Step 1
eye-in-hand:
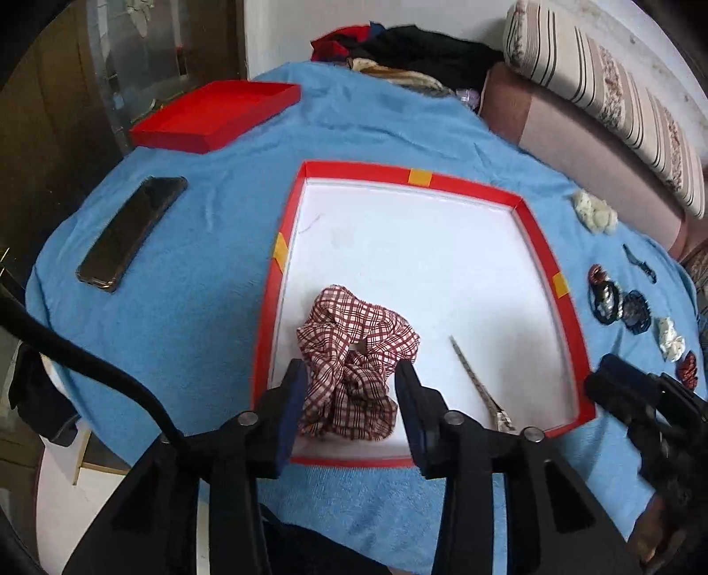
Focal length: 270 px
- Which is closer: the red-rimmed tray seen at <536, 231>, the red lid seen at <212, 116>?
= red-rimmed tray
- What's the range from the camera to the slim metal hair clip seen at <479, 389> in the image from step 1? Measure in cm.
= 17.3
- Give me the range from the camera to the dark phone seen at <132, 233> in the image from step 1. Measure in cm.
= 20.8
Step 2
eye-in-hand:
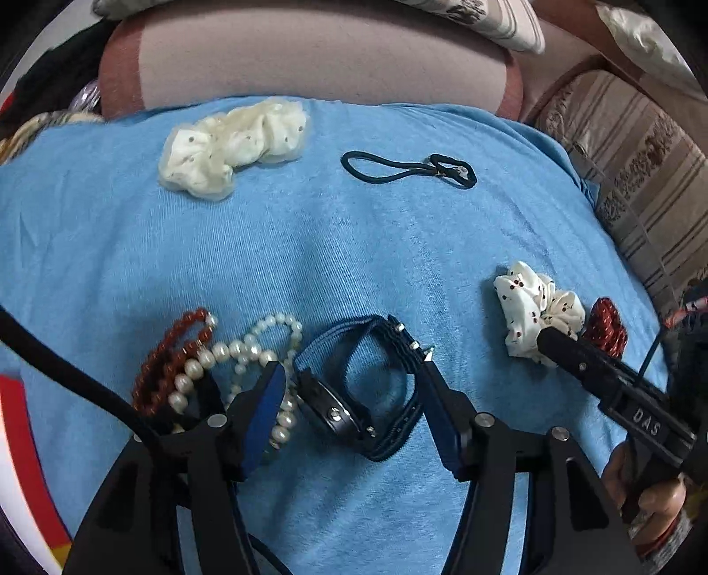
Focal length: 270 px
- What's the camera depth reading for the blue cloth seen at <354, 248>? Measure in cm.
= 17.6
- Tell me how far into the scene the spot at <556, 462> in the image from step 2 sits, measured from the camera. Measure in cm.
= 4.9
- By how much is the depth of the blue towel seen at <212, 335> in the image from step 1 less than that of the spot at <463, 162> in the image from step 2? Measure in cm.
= 8.5
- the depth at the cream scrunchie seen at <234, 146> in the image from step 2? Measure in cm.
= 16.3
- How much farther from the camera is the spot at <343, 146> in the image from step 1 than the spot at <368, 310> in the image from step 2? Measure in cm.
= 15.9
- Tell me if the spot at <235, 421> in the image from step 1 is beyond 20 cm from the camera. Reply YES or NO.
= NO
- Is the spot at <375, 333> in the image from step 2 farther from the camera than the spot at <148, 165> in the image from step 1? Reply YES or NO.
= NO
